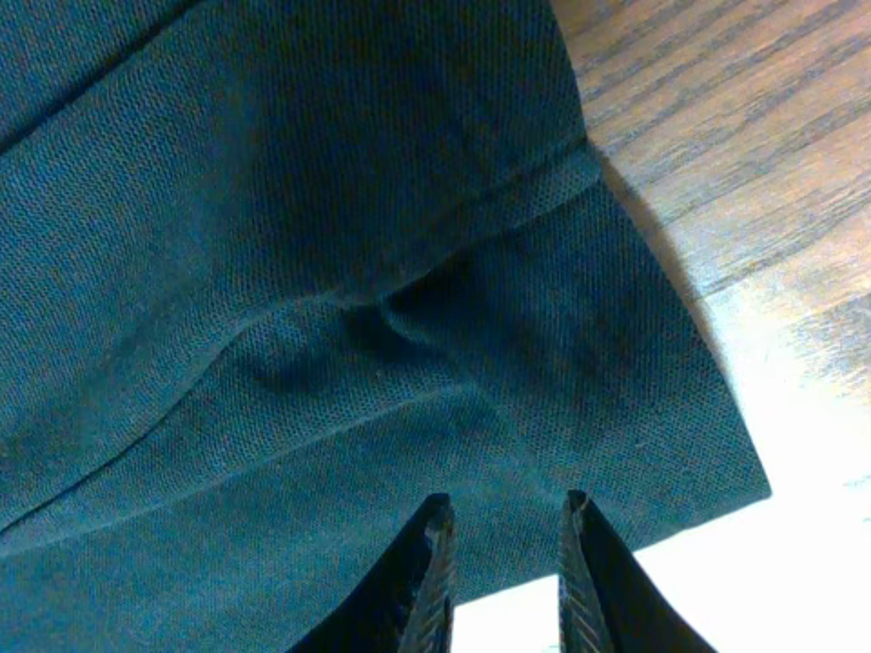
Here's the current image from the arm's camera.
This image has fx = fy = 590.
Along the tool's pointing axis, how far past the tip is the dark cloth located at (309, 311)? 3.5 cm
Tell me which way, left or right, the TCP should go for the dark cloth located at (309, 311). Left
